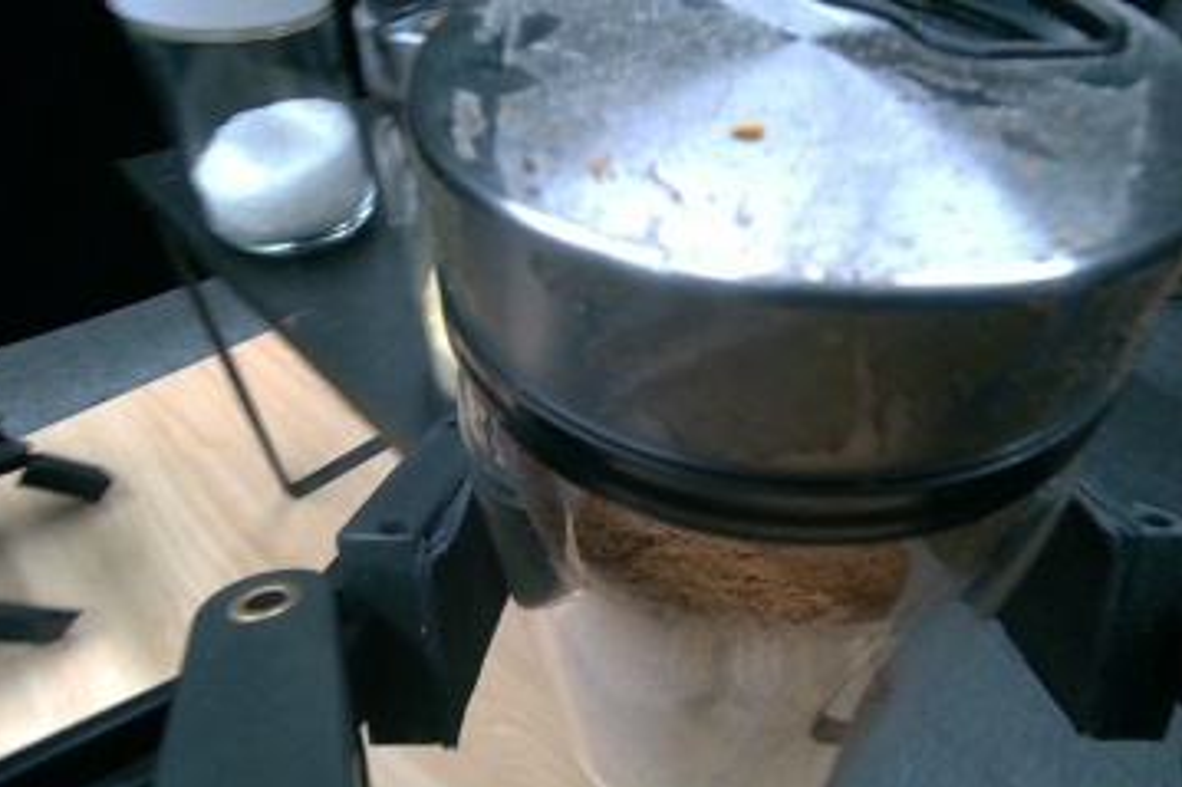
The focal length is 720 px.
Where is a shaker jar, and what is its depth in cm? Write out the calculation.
Pixel: (238, 57)
Edges: (176, 133), (346, 93)
Size in pixels = √((346 − 176)² + (133 − 93)²) = 175 px
Actual size ≈ 5.6 cm
Depth = focal length × actual size ÷ size in pixels = 720 × 5.6 ÷ 175 = 23.0 cm
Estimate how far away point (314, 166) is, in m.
0.25
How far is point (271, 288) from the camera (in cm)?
25.6
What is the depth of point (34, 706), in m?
0.34
